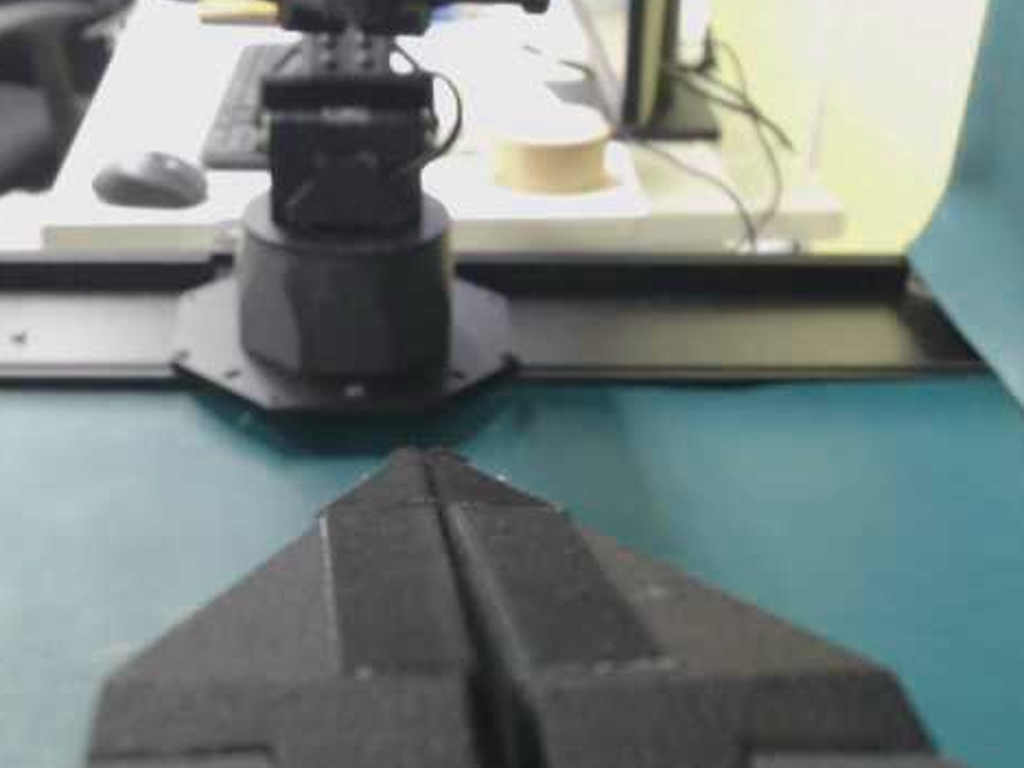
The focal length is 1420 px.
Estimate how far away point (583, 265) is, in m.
0.778
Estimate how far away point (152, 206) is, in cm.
99.0
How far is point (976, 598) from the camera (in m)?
0.525
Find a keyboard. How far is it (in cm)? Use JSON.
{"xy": [233, 108], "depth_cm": 115.6}
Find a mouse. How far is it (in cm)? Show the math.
Position in the image: (156, 178)
Edges: (92, 180), (206, 180)
Size in pixels = 206 − 92 = 114 px
Actual size ≈ 8.0 cm
Distance = focal length × actual size / size in pixels = 1420 × 8.0 / 114 = 99.6 cm
